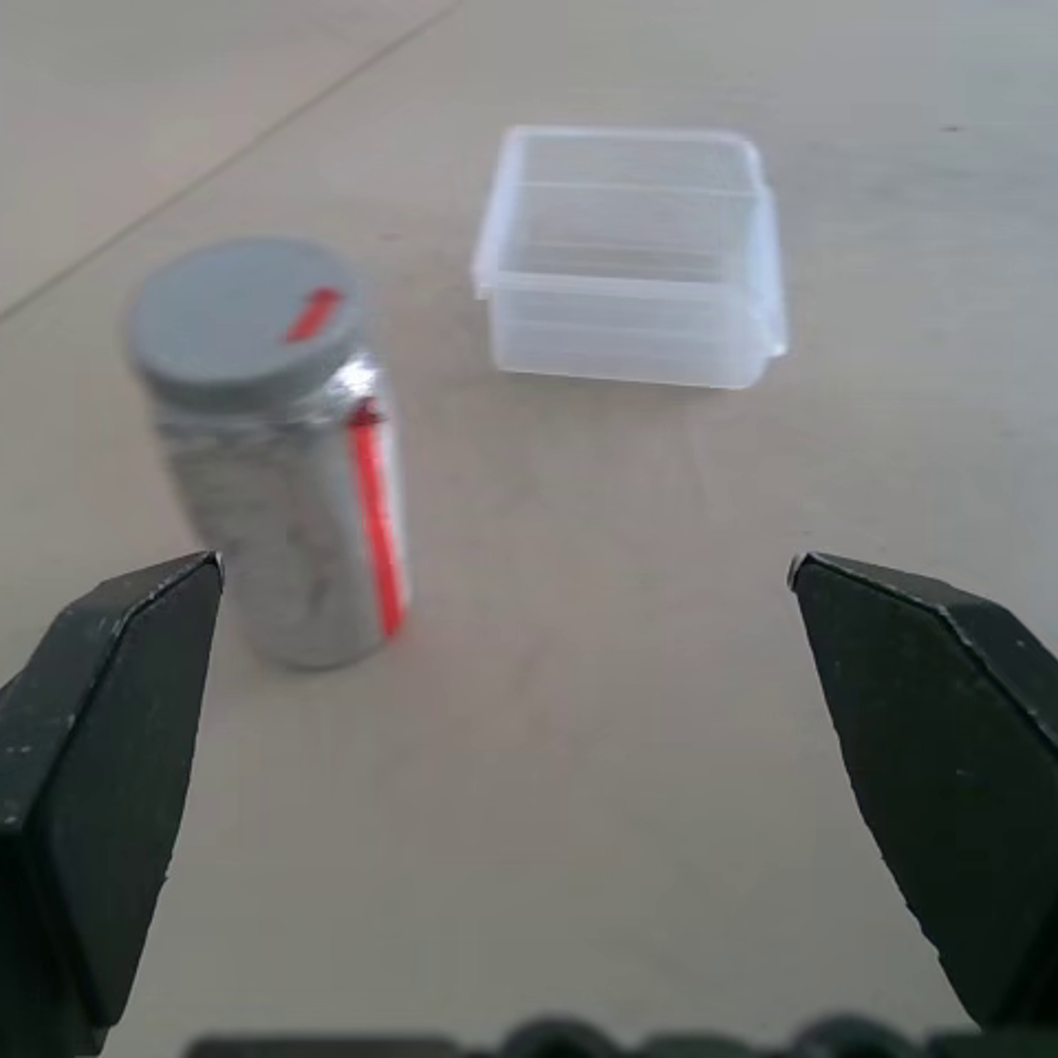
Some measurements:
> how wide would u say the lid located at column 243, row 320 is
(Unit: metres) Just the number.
0.045
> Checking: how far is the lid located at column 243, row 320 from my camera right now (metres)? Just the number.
0.169
